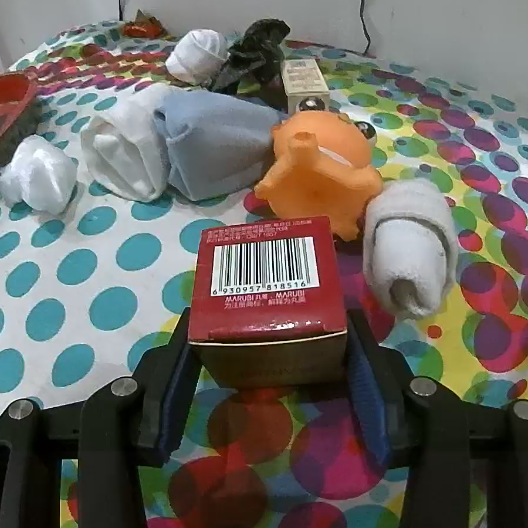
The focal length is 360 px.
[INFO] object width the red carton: 4 cm
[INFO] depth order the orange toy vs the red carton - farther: The orange toy
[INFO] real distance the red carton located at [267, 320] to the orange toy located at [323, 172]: 7 cm
